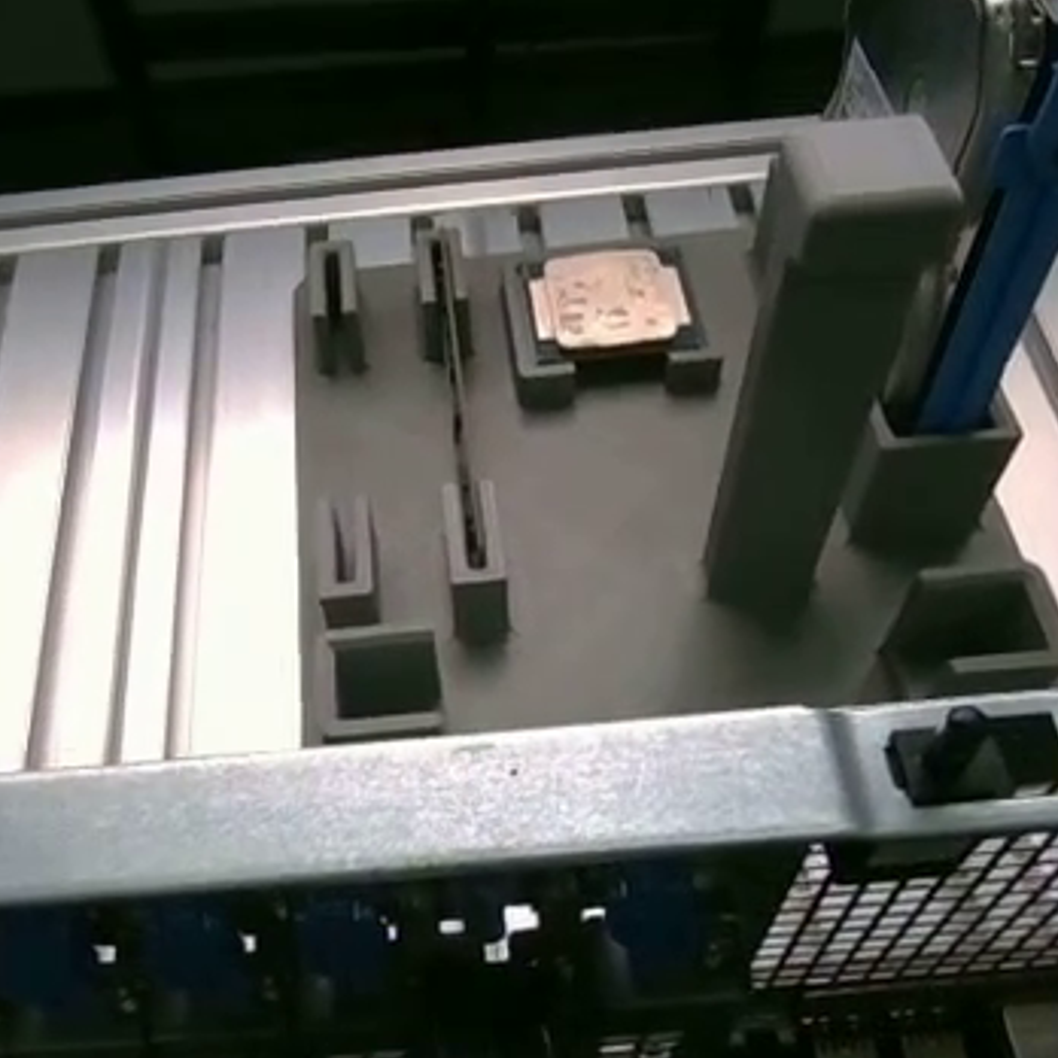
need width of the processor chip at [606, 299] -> 5.1 cm
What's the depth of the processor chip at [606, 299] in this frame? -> 40.5 cm
